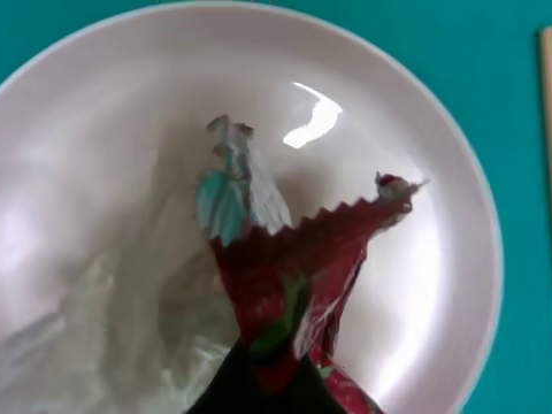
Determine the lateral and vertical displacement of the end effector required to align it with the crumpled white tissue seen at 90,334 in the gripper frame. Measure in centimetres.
Left by 6.4 cm, down by 2.6 cm.

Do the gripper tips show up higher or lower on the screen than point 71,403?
Higher.

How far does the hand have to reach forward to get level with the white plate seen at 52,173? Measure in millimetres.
46 mm.

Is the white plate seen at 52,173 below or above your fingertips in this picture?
Above.

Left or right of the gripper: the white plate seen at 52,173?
Left.

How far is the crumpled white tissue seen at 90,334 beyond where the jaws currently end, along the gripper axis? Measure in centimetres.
2.8 cm.

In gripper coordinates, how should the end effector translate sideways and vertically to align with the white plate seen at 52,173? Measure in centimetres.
Left by 7.2 cm, up by 2.8 cm.

